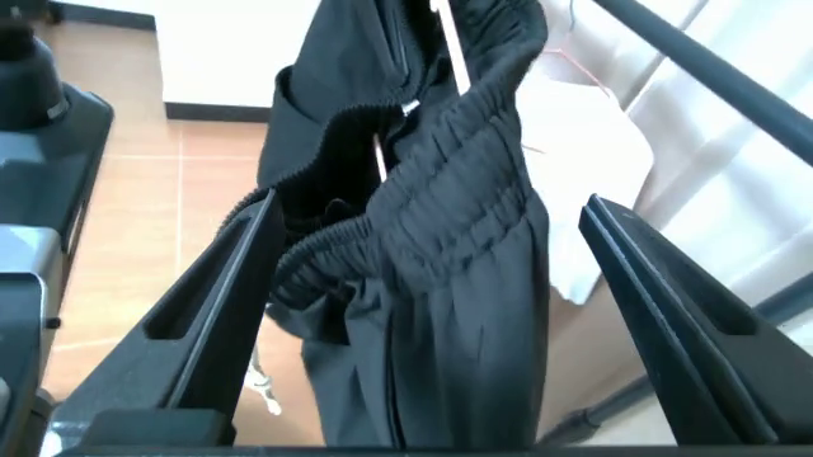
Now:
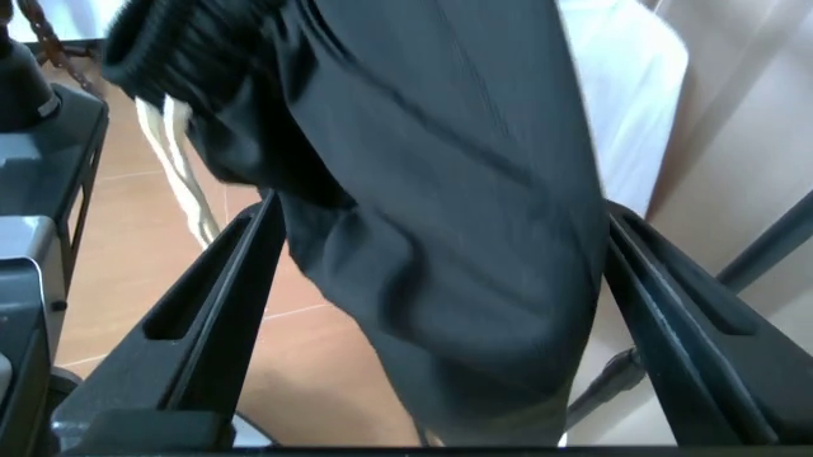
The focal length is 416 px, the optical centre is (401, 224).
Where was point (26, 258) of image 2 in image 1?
[30, 273]
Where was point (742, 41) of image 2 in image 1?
[693, 150]
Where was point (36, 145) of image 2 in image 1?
[40, 148]
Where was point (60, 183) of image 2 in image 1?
[64, 193]
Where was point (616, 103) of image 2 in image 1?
[588, 182]
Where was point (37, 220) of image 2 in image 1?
[40, 232]
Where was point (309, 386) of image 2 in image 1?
[248, 402]
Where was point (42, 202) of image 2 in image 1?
[45, 211]
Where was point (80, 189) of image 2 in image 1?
[82, 200]
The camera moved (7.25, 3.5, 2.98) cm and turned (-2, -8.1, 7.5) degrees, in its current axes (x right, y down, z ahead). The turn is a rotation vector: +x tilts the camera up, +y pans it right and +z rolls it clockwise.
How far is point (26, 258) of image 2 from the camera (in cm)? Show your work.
Same point in image 1: (30, 273)
Lens distortion: small
Without the rotation = (30, 273) rotated by (2, 8.1, -7.5) degrees = (133, 293)
Disparity in x = 133 - 26 = 107 px
Pixels from centre = 133 - 401 = -268 px
Depth = (focal length * move right - pixels from centre * move ahead) / disparity = (416 * 7.25 - (-268) * 2.98) / 107 = (3016 - (-798.64)) / 107 = 3814.64 / 107 = 35.7 cm
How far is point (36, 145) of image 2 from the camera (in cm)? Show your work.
Same point in image 1: (40, 148)
Lens distortion: small
Without the rotation = (40, 148) rotated by (2, 8.1, -7.5) degrees = (124, 181)
Disparity in x = 124 - 36 = 88 px
Pixels from centre = 124 - 401 = -277 px
Depth = (focal length * move right - pixels from centre * move ahead) / disparity = (416 * 7.25 - (-277) * 2.98) / 88 = (3016 - (-825.46)) / 88 = 3841.46 / 88 = 43.7 cm
